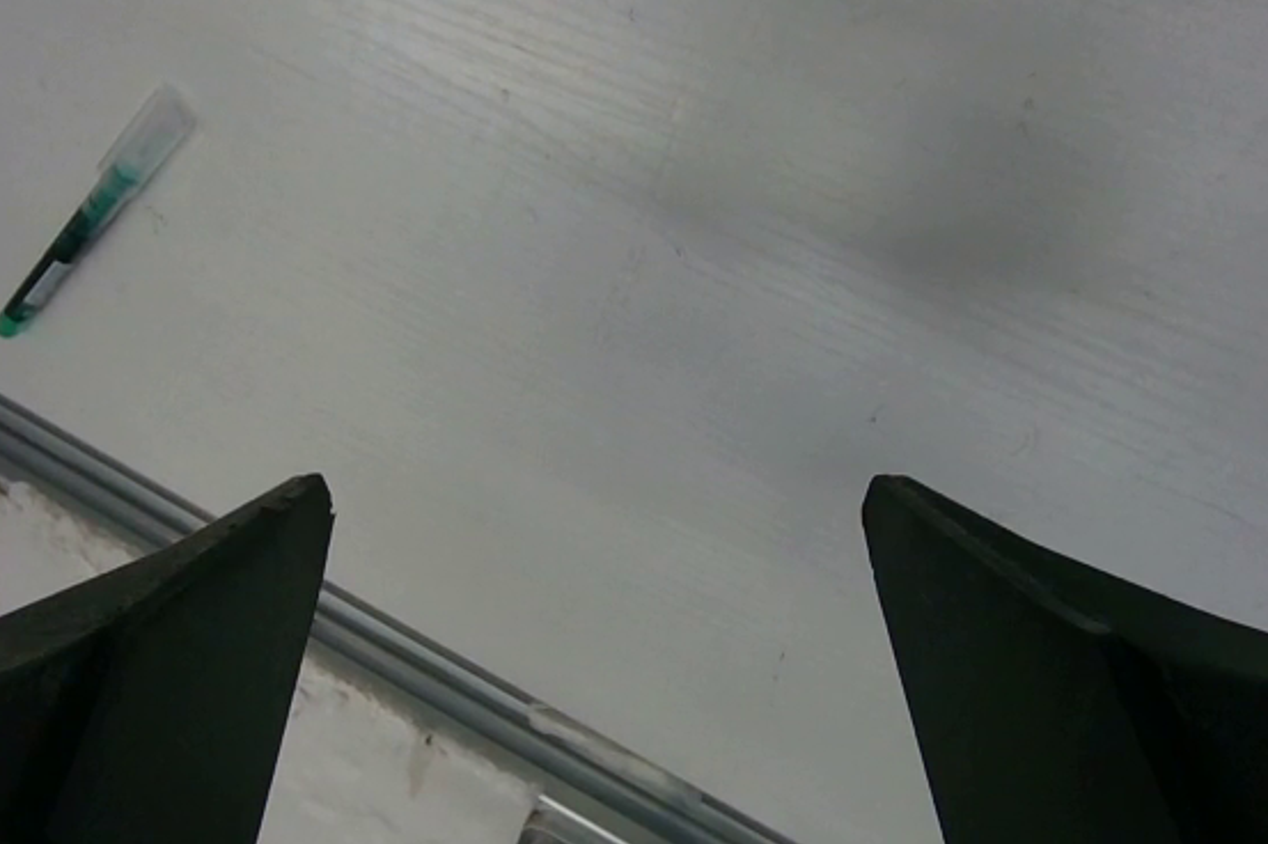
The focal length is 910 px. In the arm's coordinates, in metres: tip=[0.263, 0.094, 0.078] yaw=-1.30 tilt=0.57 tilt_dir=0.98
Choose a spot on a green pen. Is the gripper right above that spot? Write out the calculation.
Green pen: at (163, 122)
Going straight down, the gripper lands at: (737, 312)
Gap right in the picture ≈ -0.180 m
Gap up in the picture ≈ 0.037 m
Picture right, in the arm's axes = (cos(yaw), sin(yaw)) = (cos(-1.30), sin(-1.30)) = (0.267, -0.964)
Picture up, in the arm's axes = (-sin(yaw), cos(yaw)) = (0.964, 0.267)
Move = gap right × picture right + gap up × picture up = -0.180 × (0.267, -0.964) + 0.037 × (0.964, 0.267) = (-0.012, 0.183) m
Target = tip + move = (0.263, 0.094) + (-0.012, 0.183) = (0.251, 0.277) m
Length of the move = √((-0.012)² + 0.183²) = 0.183 m
Lined up (within 0.02 m)? 0.183 ≥ 0.02, so no
